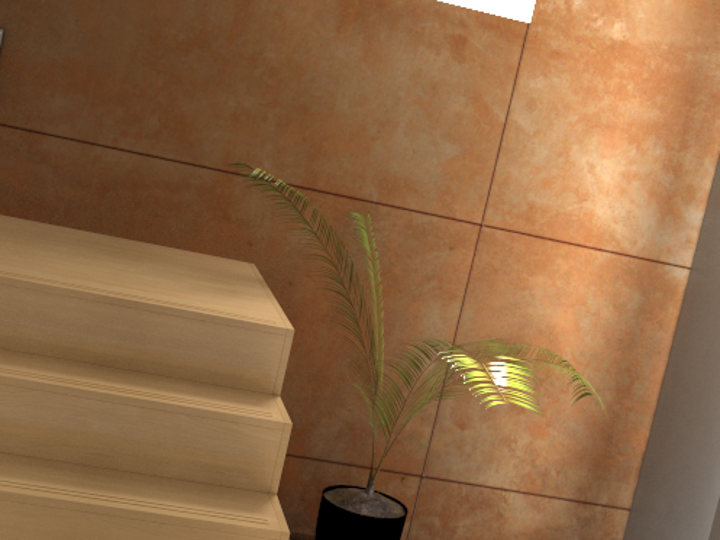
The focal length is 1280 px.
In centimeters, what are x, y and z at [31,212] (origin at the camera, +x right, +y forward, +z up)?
(-106, 417, 19)

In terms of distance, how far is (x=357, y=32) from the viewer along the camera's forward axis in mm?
4259

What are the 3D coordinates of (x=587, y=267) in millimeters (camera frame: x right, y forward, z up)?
(809, 4558, 11)

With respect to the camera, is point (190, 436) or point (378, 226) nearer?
point (190, 436)

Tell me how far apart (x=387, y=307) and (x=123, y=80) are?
1.18 meters

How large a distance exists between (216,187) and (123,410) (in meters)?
1.34

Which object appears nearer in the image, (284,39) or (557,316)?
(284,39)

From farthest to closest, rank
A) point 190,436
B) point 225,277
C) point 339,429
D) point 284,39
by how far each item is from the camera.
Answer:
point 339,429 > point 284,39 > point 225,277 > point 190,436

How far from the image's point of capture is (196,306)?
3.38 meters

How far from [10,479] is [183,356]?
1.97ft

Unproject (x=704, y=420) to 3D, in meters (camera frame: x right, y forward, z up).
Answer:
(1.16, 4.33, -0.51)

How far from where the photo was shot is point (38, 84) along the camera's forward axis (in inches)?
161

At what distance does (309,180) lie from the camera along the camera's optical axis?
4318 millimetres

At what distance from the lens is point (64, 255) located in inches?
145

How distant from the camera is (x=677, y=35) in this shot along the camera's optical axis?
447cm

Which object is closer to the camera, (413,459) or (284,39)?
(284,39)

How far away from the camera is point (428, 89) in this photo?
4337 mm

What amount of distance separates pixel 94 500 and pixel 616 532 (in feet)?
8.14

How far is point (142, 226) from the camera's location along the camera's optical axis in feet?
13.9

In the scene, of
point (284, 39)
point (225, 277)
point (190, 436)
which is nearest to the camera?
point (190, 436)

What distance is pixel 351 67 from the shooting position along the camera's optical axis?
14.0ft

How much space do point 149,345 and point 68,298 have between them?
0.24 meters

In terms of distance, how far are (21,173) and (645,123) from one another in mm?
2139
